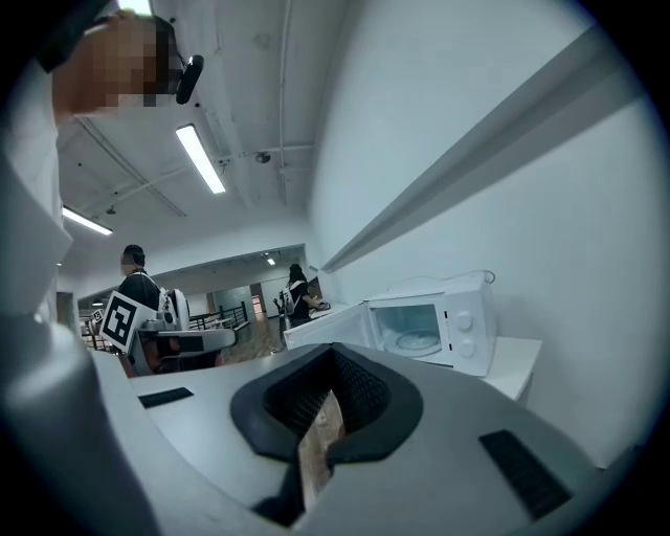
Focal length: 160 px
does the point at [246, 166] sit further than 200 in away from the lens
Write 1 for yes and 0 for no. 0
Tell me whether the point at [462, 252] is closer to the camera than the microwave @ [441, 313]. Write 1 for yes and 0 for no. 0
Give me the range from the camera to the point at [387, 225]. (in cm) 117.1
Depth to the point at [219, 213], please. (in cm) 305.0
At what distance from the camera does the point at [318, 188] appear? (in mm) 2211
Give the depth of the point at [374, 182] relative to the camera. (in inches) 37.8
